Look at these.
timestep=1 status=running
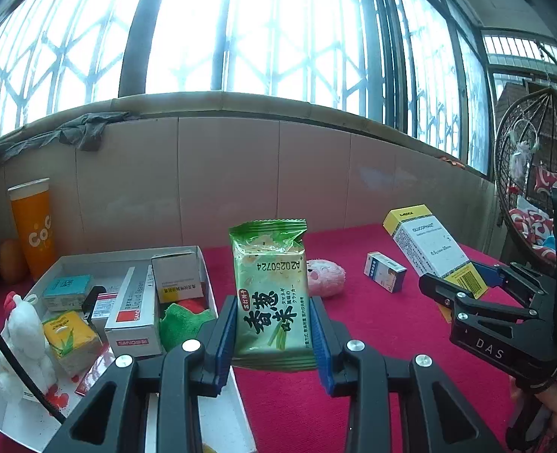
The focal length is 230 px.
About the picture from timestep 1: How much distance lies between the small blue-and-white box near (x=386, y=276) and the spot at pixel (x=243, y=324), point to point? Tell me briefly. Estimated: 27.4 centimetres.
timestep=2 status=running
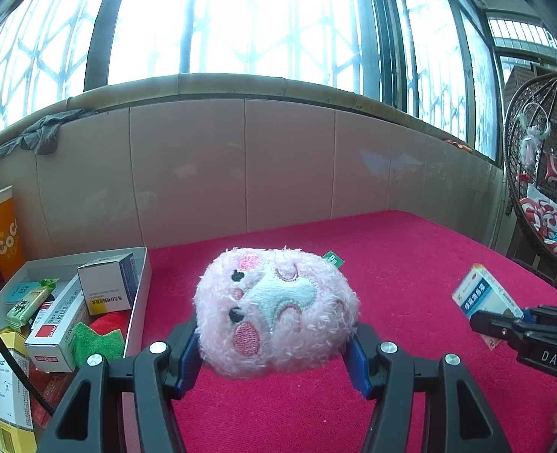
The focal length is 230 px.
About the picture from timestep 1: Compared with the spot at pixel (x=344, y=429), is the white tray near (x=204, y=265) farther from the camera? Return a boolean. True
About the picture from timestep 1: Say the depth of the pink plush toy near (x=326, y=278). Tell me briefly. Roughly 27.7 centimetres.
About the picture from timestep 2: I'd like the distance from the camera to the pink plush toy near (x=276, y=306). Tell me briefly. Close to 7.8 centimetres.
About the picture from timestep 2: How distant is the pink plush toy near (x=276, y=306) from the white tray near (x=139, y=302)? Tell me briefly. 18.7 centimetres or so.
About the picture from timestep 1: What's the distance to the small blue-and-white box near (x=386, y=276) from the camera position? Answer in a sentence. Its depth is about 31.3 centimetres.
